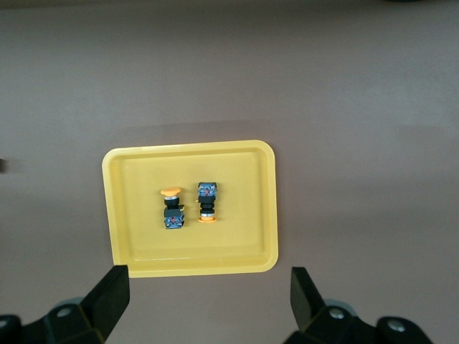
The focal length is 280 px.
Prompt: In the real world, how wide is the yellow tray? [mm]
Response: 333

Prompt: distance camera the yellow tray
[mm]
Response: 581

